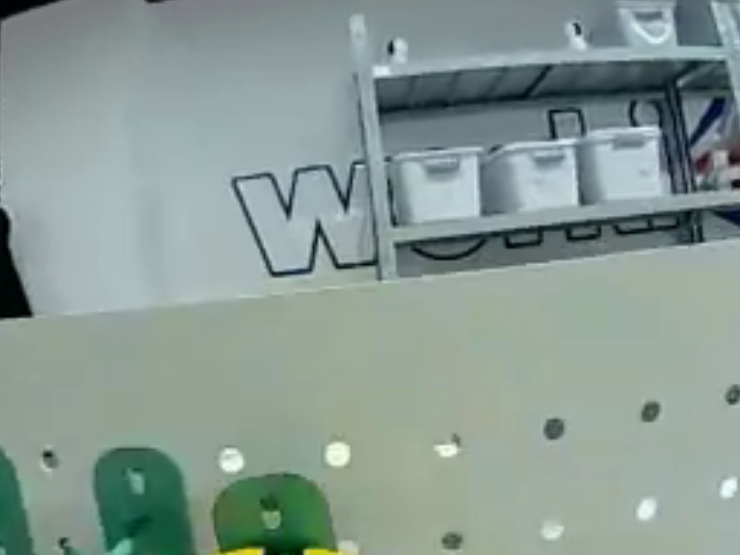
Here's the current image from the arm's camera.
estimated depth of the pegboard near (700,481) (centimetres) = 13.9
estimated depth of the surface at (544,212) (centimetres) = 213.4
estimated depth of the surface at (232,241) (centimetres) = 260.3
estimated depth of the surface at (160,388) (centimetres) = 14.1
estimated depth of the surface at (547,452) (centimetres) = 14.0
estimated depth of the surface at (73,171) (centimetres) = 248.1
